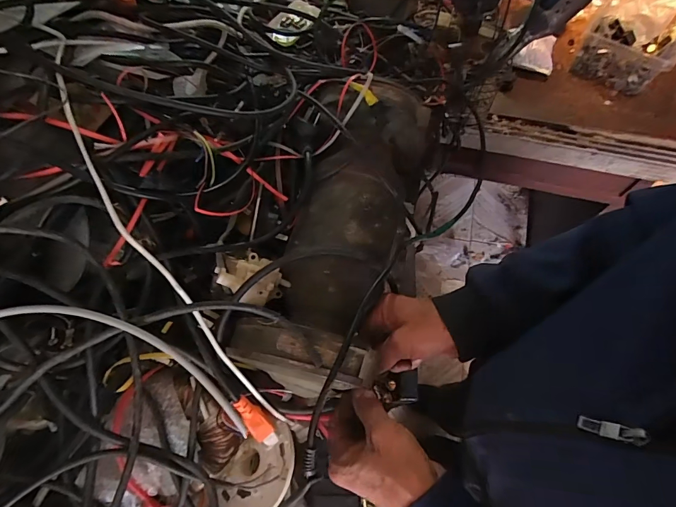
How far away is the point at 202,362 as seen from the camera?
0.390 m

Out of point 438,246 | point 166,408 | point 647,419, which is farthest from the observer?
point 438,246

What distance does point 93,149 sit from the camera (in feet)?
1.155

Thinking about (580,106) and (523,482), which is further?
(580,106)

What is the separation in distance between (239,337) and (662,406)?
317mm

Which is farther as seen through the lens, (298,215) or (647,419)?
(298,215)

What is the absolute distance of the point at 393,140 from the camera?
1.662 feet

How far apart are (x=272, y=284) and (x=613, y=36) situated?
91.3 centimetres

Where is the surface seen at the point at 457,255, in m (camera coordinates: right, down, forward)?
(0.472, 0.006, 1.528)

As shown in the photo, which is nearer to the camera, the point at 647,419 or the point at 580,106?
the point at 647,419

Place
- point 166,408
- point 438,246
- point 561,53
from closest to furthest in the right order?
1. point 166,408
2. point 561,53
3. point 438,246

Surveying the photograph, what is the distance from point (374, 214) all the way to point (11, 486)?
41.4 cm

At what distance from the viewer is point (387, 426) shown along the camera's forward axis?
33.1cm

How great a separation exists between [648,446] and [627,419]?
1.8 cm

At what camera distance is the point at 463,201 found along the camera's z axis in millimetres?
1661

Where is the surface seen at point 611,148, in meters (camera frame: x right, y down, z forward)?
(0.532, -0.204, 0.752)

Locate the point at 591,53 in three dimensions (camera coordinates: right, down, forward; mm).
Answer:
(525, -416, 803)

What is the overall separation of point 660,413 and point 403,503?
0.186 m

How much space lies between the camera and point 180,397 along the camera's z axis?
383 mm

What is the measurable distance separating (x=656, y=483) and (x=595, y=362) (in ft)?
0.250

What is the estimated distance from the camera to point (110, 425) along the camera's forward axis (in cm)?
37.7

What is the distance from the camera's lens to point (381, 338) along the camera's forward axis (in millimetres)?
409

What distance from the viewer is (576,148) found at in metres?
0.755
